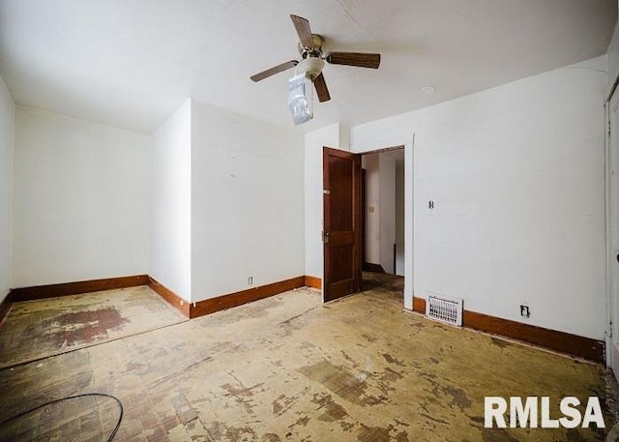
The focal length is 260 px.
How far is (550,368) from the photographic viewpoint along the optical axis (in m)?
2.19

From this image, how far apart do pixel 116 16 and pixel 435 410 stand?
11.8ft

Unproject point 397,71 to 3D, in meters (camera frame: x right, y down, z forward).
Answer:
(0.88, -1.51, 2.58)

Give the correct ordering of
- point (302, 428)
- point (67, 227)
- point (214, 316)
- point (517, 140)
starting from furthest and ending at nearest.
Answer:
point (67, 227) → point (214, 316) → point (517, 140) → point (302, 428)

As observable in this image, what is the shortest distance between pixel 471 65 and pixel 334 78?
132 cm

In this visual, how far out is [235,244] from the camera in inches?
147

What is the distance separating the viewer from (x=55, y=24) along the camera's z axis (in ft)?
6.56

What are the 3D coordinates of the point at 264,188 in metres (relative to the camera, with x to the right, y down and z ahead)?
(-0.72, -0.53, 4.11)

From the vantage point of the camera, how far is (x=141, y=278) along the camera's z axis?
4.79m

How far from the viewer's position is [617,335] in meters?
2.04

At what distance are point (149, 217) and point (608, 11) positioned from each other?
6.16 metres

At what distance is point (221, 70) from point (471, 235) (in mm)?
3302

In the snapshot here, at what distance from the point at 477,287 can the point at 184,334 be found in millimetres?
3360

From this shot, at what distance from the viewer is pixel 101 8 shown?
1.83 meters

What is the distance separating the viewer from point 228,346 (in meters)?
2.55

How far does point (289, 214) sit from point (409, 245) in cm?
204

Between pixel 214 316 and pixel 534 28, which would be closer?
pixel 534 28

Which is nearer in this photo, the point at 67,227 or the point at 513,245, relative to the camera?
the point at 513,245

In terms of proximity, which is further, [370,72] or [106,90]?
[106,90]

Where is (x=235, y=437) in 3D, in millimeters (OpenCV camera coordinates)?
(-435, 1272, 1504)

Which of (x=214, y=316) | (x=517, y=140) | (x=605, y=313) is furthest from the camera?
(x=214, y=316)

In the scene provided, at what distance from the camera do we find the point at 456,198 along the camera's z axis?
312cm

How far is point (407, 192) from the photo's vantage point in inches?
140
